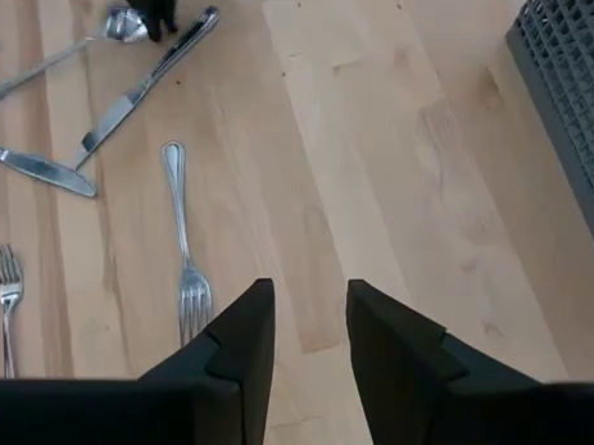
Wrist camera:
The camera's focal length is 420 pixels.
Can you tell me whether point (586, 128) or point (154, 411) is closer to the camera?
Point (154, 411).
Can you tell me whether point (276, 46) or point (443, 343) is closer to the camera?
Point (443, 343).
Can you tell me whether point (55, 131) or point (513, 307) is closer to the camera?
Point (513, 307).
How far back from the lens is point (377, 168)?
Approximately 370 mm.
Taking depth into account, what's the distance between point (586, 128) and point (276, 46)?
Approximately 277 mm.
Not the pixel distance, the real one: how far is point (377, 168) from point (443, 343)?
Approximately 309 mm.
